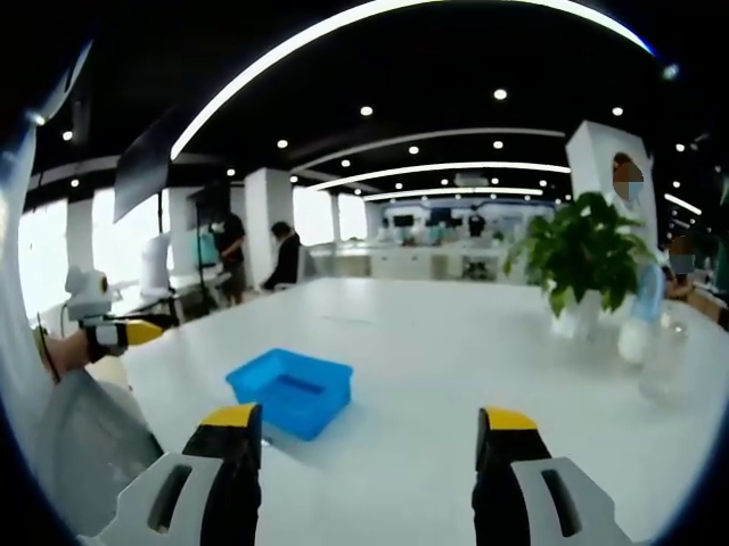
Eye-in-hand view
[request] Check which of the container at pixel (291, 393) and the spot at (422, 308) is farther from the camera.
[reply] spot at (422, 308)
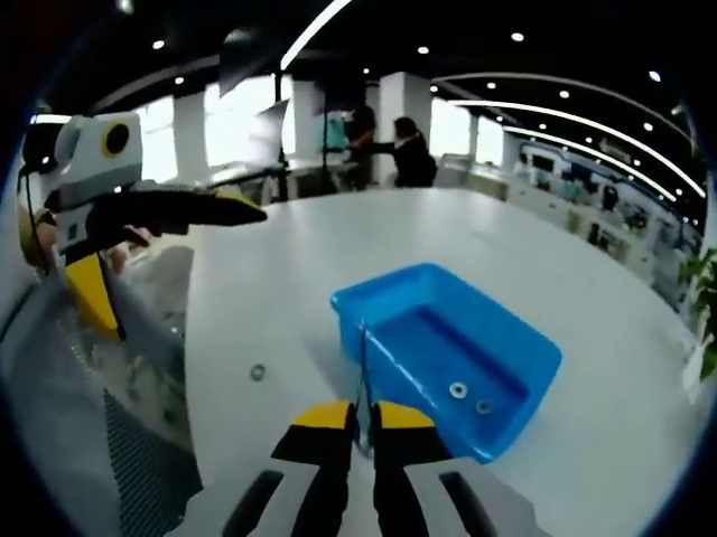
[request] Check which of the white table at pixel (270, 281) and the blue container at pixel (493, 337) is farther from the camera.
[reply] white table
